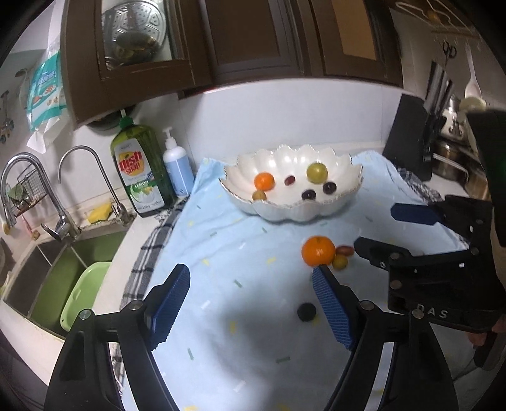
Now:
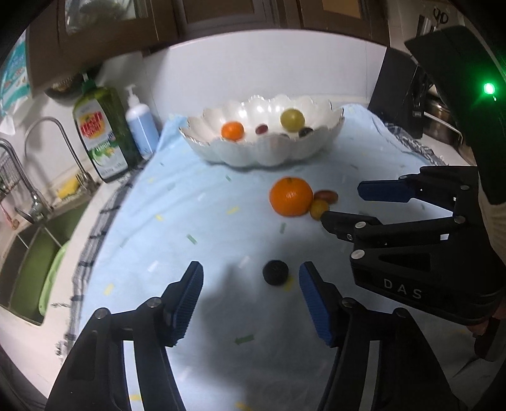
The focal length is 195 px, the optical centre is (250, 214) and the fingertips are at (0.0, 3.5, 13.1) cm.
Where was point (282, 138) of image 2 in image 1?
[314, 203]
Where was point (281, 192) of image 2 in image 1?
[312, 249]
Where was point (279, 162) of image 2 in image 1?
[308, 219]
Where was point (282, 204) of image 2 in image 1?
[312, 259]
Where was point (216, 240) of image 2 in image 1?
[259, 285]
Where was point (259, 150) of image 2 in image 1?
[294, 211]
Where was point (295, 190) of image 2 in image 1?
[323, 248]
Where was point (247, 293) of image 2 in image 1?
[285, 326]
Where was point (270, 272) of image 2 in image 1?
[303, 312]
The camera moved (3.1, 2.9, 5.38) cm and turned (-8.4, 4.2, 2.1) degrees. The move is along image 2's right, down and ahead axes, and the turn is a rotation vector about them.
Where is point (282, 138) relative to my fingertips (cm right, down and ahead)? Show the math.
In image 1: (314, 203)
Lens distortion: too large to triangulate
Depth by eye ≈ 20.6 cm
Right of the camera ≈ 3.6 cm
Down from the camera ≈ -8.7 cm
Offset = (right, down, depth) − fingertips = (3.6, -8.7, 20.6) − (0.0, 3.5, 13.1) = (3.6, -12.2, 7.5) cm
Between the fingers? no
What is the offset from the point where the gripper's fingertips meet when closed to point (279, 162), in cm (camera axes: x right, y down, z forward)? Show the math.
In image 1: (308, 219)
Lens distortion: too large to triangulate
Depth by eye ≈ 24.9 cm
Right of the camera ≈ 3.8 cm
Down from the camera ≈ -7.0 cm
Offset = (right, down, depth) − fingertips = (3.8, -7.0, 24.9) − (0.0, 3.5, 13.1) = (3.8, -10.5, 11.8) cm
Between the fingers? no
